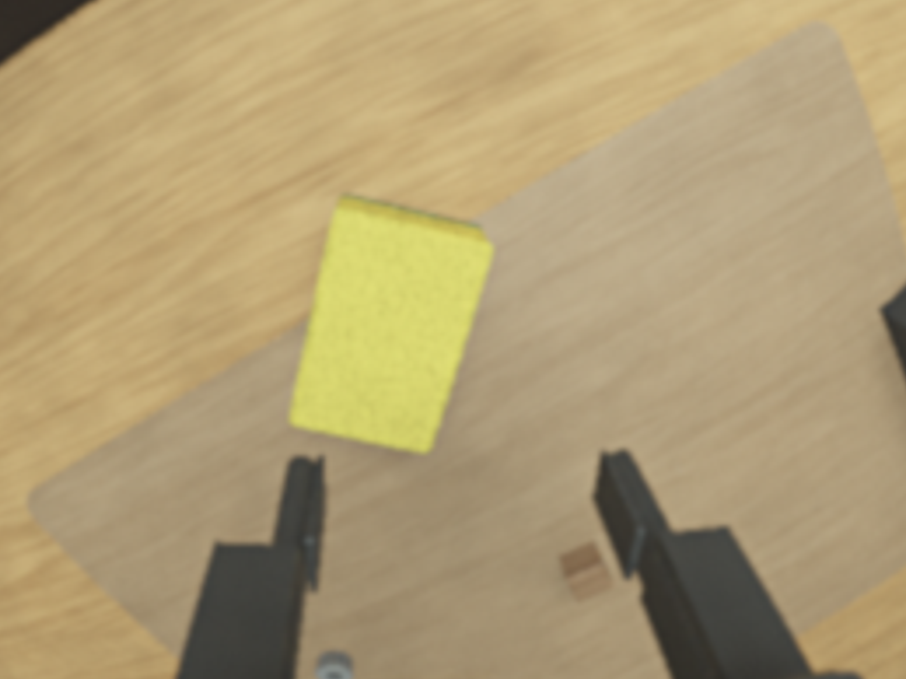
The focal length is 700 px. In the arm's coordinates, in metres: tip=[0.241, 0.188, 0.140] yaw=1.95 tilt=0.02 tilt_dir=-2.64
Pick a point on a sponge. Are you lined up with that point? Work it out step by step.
Sponge: at (390, 323)
Spot straight below the gripper: (436, 328)
Error right in the picture ≈ -0.019 m
Error up in the picture ≈ 0.002 m
Picture right, in the arm's axes = (cos(yaw), sin(yaw)) = (cos(1.95), sin(1.95)) = (-0.370, 0.929)
Picture up, in the arm's axes = (-sin(yaw), cos(yaw)) = (-0.929, -0.370)
Move = error right × picture right + error up × picture up = -0.019 × (-0.370, 0.929) + 0.002 × (-0.929, -0.370) = (0.005, -0.018) m
Target = tip + move = (0.241, 0.188) + (0.005, -0.018) = (0.246, 0.170) m
Distance to move = √(0.005² + (-0.018)²) = 0.019 m
Lined up (within 0.02 m)? 0.019 < 0.02, so yes
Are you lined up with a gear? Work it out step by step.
Gear: at (334, 670)
Spot straight below the gripper: (436, 328)
Error right in the picture ≈ -0.051 m
Error up in the picture ≈ -0.231 m
Picture right, in the arm's axes = (cos(yaw), sin(yaw)) = (cos(1.95), sin(1.95)) = (-0.370, 0.929)
Picture up, in the arm's axes = (-sin(yaw), cos(yaw)) = (-0.929, -0.370)
Move = error right × picture right + error up × picture up = -0.051 × (-0.370, 0.929) + (-0.231) × (-0.929, -0.370) = (0.233, 0.038) m
Target = tip + move = (0.241, 0.188) + (0.233, 0.038) = (0.474, 0.226) m
Distance to move = √(0.233² + 0.038²) = 0.236 m
Lined up (within 0.02 m)? 0.236 ≥ 0.02, so no
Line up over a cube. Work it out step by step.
Cube: at (585, 572)
Spot straight below the gripper: (436, 328)
Error right in the picture ≈ 0.086 m
Error up in the picture ≈ -0.145 m
Picture right, in the arm's axes = (cos(yaw), sin(yaw)) = (cos(1.95), sin(1.95)) = (-0.370, 0.929)
Picture up, in the arm's axes = (-sin(yaw), cos(yaw)) = (-0.929, -0.370)
Move = error right × picture right + error up × picture up = 0.086 × (-0.370, 0.929) + (-0.145) × (-0.929, -0.370) = (0.103, 0.134) m
Target = tip + move = (0.241, 0.188) + (0.103, 0.134) = (0.344, 0.322) m
Distance to move = √(0.103² + 0.134²) = 0.169 m
Lined up to begin with (within 0.02 m)? 0.169 ≥ 0.02, so no
